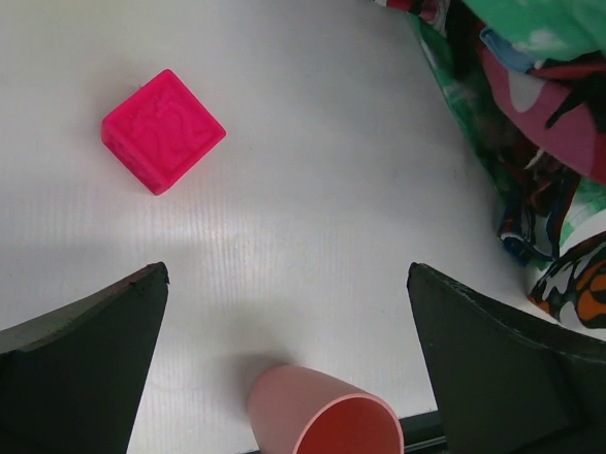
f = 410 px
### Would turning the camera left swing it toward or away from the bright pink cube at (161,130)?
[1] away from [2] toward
2

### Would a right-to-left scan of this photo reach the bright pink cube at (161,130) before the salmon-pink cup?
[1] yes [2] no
2

